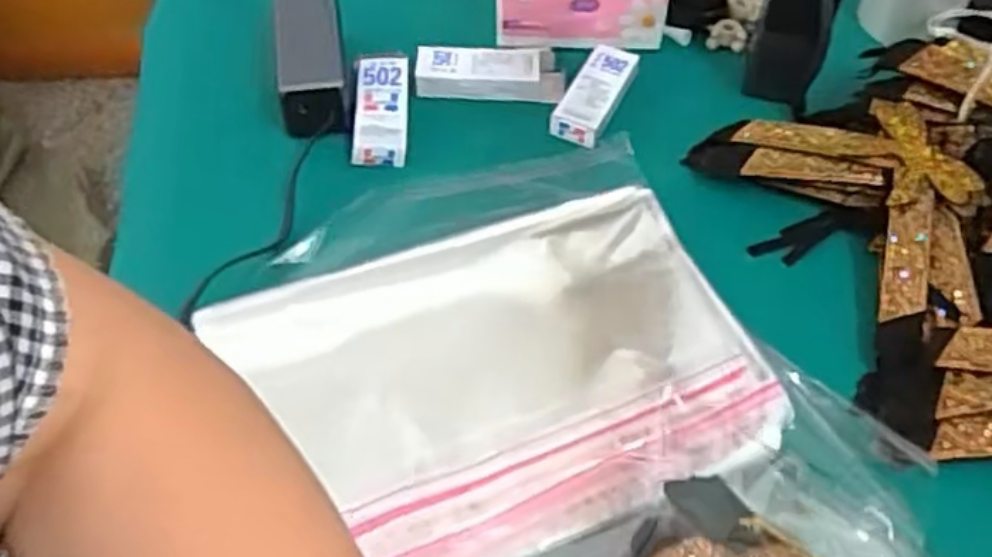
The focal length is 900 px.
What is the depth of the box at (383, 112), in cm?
71.3
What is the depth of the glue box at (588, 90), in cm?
74.6
